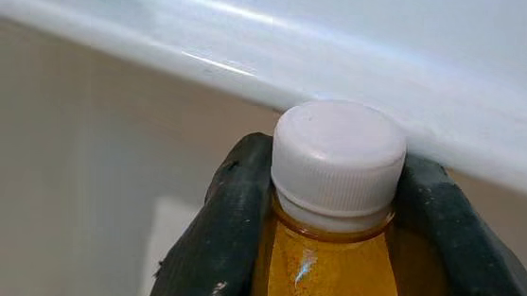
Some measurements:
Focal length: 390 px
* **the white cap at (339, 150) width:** 0.025 metres
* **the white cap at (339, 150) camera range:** 0.073 metres
